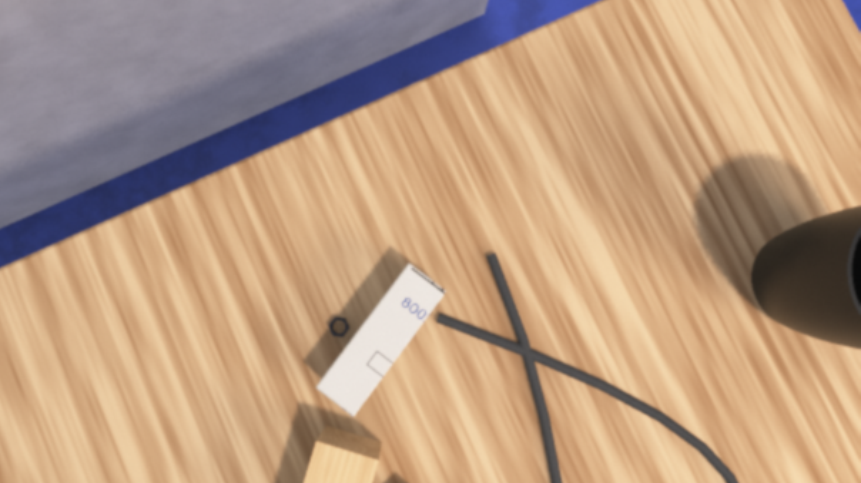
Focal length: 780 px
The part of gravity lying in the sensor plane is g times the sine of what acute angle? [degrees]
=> 4°.
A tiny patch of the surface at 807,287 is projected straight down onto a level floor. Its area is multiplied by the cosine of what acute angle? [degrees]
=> 88°.
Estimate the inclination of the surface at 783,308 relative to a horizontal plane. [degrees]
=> 84°.
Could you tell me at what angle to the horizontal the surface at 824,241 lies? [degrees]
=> 89°.
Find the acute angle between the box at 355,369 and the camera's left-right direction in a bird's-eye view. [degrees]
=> 53°.
